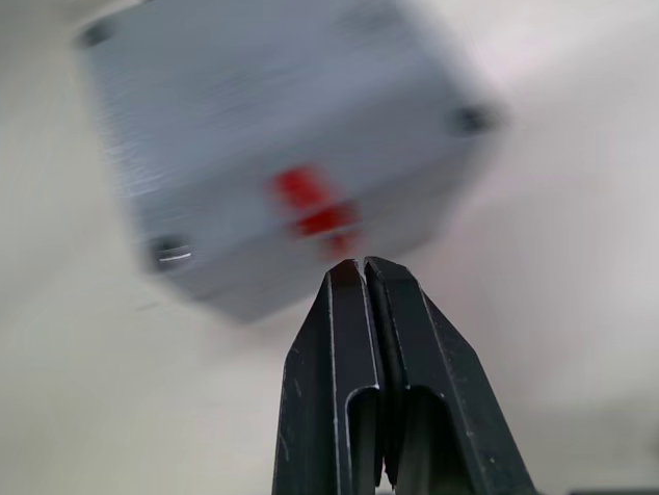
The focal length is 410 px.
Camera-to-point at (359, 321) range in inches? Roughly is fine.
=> Roughly 3in
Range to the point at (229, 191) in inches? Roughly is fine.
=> Roughly 4in
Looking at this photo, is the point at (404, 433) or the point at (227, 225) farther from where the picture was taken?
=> The point at (227, 225)
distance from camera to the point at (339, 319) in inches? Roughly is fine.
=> Roughly 3in
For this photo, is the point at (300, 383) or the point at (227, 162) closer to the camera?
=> The point at (300, 383)
